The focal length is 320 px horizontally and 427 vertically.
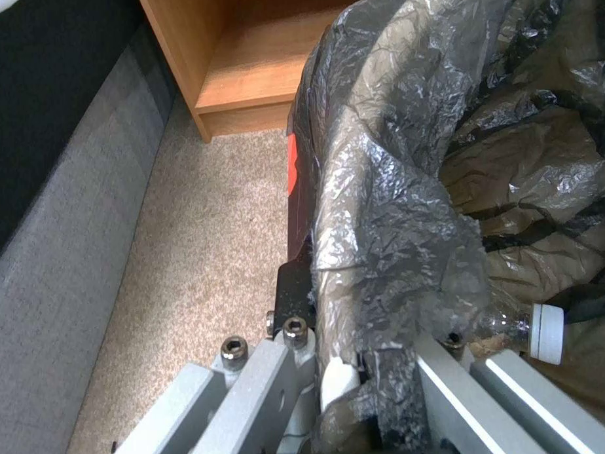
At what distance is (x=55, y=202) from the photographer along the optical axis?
42.1 cm

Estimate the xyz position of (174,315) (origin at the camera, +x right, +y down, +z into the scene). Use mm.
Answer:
(-200, 104, 494)

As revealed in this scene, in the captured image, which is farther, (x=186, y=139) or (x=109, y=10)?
(x=186, y=139)

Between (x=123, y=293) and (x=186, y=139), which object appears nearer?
(x=123, y=293)

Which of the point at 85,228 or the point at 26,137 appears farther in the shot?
the point at 85,228

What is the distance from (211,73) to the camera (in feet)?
2.091

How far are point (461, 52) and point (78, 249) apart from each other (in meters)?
0.515

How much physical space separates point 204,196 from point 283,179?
14.9 centimetres

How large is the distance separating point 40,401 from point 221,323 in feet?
0.759

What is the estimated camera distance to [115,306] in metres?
0.525

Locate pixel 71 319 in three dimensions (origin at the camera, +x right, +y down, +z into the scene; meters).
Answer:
(-0.326, 0.098, 0.442)

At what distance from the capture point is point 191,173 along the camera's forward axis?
0.625 m

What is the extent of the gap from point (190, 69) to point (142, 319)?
0.344 metres

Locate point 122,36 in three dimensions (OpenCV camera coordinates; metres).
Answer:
(-0.298, -0.236, 0.520)

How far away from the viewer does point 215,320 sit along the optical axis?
18.73 inches

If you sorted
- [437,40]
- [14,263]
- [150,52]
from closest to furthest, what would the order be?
[437,40], [14,263], [150,52]

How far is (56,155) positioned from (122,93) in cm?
18.5

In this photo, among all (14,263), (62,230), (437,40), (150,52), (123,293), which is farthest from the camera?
(150,52)

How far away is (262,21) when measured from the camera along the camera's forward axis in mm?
685

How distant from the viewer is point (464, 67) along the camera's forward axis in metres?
0.126

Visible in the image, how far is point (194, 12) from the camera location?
1.967ft

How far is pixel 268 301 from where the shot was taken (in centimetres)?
47.6

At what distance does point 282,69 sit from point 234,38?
15.9 centimetres
